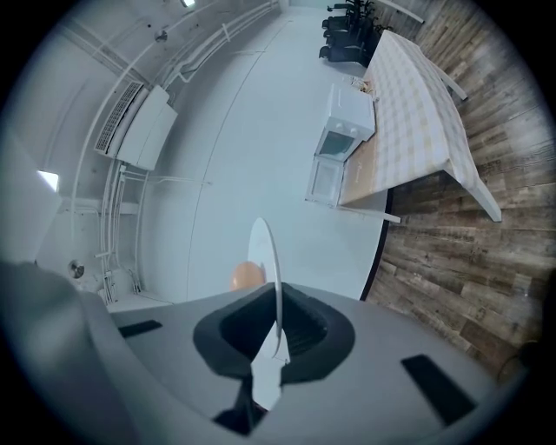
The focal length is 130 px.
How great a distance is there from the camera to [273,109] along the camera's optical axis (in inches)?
52.58

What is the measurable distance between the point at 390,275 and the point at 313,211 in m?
1.031

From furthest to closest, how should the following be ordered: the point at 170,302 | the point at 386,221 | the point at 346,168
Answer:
the point at 170,302
the point at 386,221
the point at 346,168

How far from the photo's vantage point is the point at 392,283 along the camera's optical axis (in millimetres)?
945

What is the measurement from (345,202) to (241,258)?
1.125 m

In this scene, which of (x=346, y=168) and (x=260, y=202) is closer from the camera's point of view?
(x=346, y=168)

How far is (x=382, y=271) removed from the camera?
112.6cm

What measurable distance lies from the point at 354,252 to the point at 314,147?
120.1 cm

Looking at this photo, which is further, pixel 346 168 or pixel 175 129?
pixel 175 129

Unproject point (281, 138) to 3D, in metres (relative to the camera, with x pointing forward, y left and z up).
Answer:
(1.323, -0.063, 0.897)

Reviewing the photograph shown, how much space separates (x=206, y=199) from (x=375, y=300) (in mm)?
2189

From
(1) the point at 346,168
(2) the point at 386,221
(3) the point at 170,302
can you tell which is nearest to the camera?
(1) the point at 346,168

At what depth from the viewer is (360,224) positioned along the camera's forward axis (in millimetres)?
1236

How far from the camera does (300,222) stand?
51.16 inches

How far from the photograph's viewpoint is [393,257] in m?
1.025

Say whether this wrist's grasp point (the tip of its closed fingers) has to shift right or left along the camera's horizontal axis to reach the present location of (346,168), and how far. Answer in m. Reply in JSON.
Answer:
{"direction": "right", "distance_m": 0.537}

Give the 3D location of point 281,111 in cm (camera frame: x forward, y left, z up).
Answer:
(132.5, -6.9, 130.0)

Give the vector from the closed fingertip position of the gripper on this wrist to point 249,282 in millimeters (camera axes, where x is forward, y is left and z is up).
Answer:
(23, 21, -13)

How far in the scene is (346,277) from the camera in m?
1.246

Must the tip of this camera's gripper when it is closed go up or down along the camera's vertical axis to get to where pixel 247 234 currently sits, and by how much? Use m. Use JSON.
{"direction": "down", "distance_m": 0.100}

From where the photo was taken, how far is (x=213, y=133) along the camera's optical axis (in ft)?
4.624

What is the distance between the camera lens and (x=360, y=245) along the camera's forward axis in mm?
1235

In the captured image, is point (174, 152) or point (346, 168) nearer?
point (346, 168)

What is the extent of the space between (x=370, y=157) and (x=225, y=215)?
135.4 cm

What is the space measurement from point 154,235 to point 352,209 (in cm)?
257.5

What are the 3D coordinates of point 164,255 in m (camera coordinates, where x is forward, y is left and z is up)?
(1.469, 1.545, -0.504)

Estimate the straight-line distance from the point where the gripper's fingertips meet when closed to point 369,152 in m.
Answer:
0.797
